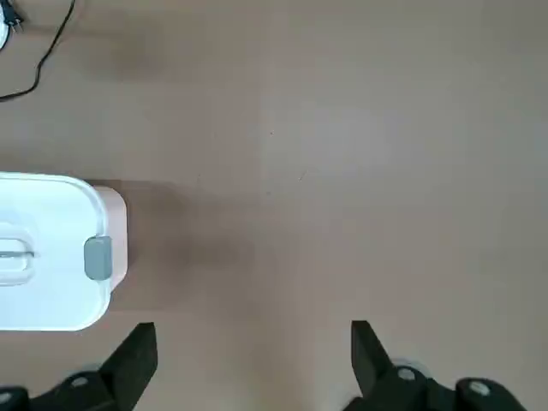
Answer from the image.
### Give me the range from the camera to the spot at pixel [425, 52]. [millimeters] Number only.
596

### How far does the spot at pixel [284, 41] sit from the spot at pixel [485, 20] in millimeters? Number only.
363

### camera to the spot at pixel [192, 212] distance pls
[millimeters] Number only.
628

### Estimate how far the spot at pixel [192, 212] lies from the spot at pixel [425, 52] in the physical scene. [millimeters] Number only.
520

